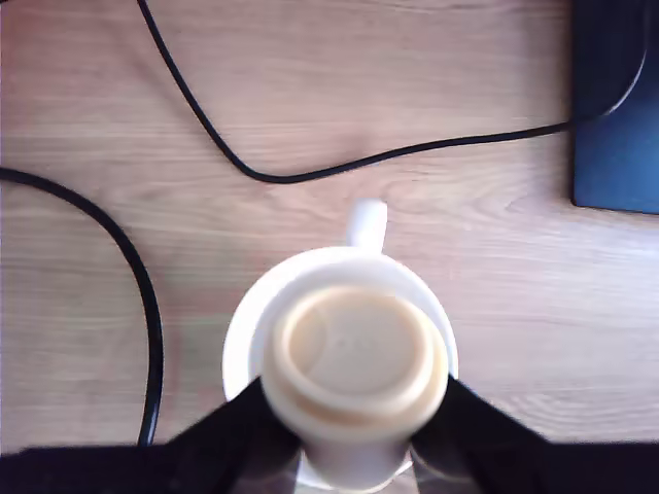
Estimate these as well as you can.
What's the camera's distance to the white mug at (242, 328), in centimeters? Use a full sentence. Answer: From the viewpoint of this photo, the white mug at (242, 328) is 17 cm away.
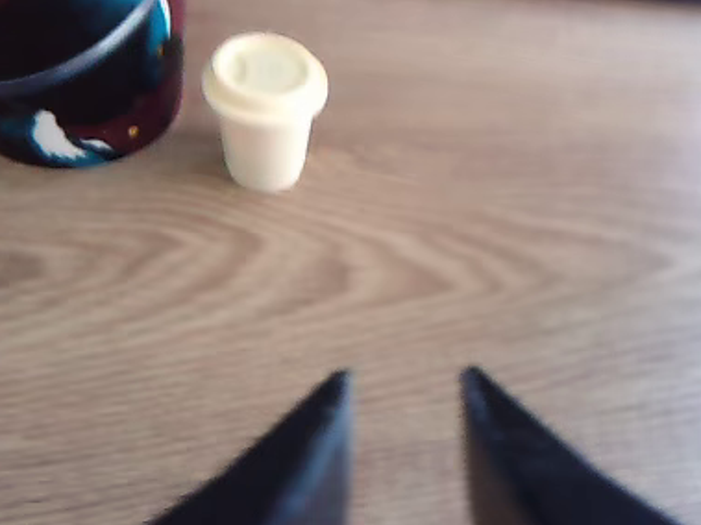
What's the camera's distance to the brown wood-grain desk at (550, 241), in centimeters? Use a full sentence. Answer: From the viewpoint of this photo, the brown wood-grain desk at (550, 241) is 27 cm away.
